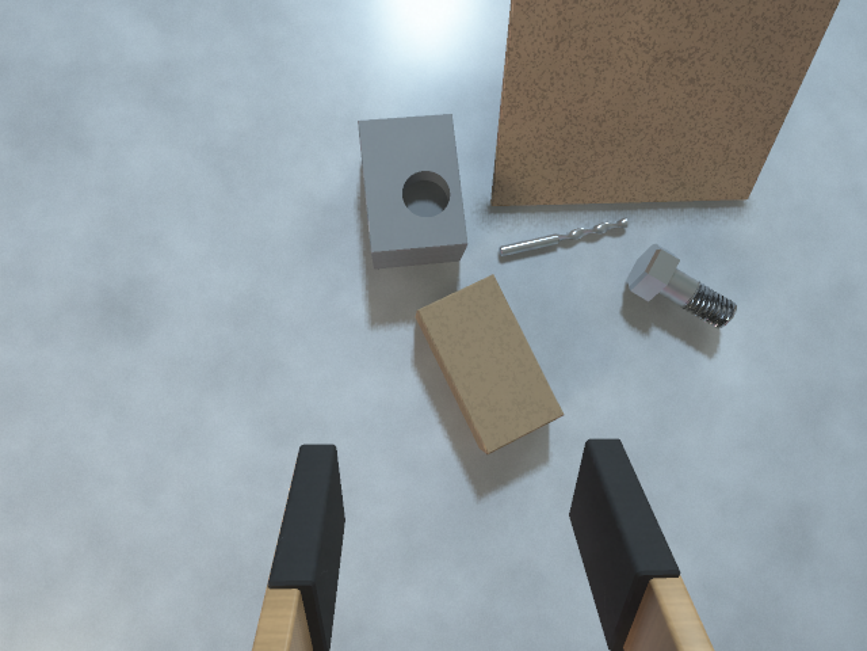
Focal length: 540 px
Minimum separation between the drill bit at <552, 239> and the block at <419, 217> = 21 mm
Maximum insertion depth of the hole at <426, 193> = 12 mm
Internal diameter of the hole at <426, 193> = 22 mm
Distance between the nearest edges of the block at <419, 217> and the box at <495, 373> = 17 mm
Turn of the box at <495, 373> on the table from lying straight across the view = 64 deg
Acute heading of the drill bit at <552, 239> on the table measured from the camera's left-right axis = 14 deg
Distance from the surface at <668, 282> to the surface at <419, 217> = 128 mm
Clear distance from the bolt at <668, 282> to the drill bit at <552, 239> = 16 mm
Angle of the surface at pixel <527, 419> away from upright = 90 deg
